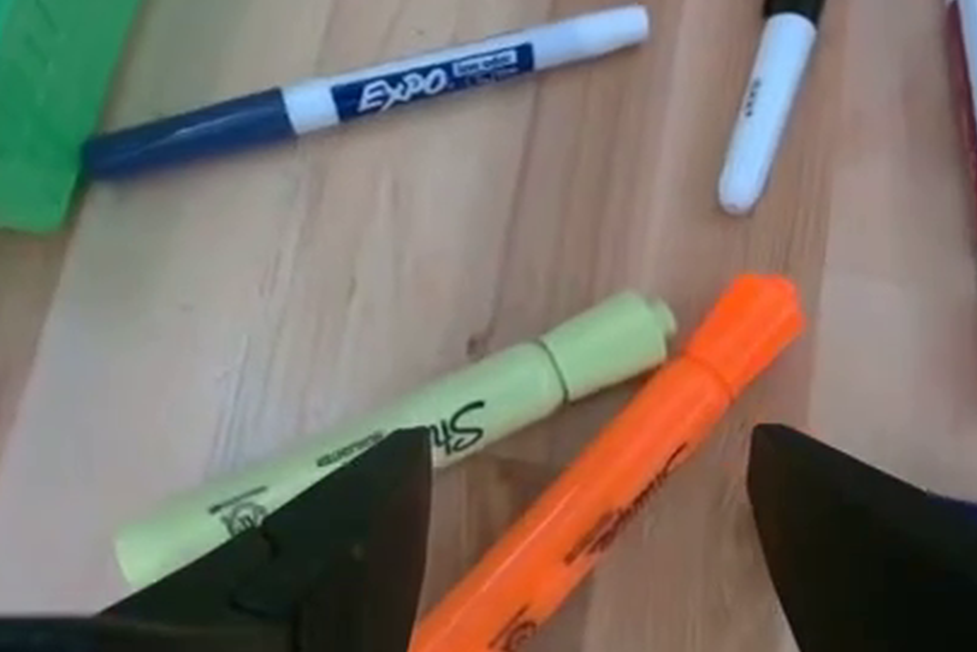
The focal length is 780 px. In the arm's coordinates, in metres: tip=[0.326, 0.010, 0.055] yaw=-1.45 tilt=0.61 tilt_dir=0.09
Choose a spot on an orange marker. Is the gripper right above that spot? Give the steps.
Orange marker: pixel (619, 487)
Where the gripper would land: (574, 488)
Offset right in the image ~ 0.009 m
Offset up in the image ~ 0.000 m
Image right, in the arm's axes = (cos(yaw), sin(yaw)) = (cos(-1.45), sin(-1.45)) = (0.121, -0.993)
Image up, in the arm's axes = (-sin(yaw), cos(yaw)) = (0.993, 0.121)
Move = offset right * image right + offset up * image up = 0.009 * (0.121, -0.993) + 0.000 * (0.993, 0.121) = (0.001, -0.009) m
Target = tip + move = (0.326, 0.010) + (0.001, -0.009) = (0.327, 0.001) m
Length of the move = sqrt(0.001**2 + (-0.009)**2) = 0.009 m
Lined up (within 0.02 m)? 0.009 < 0.02, so yes
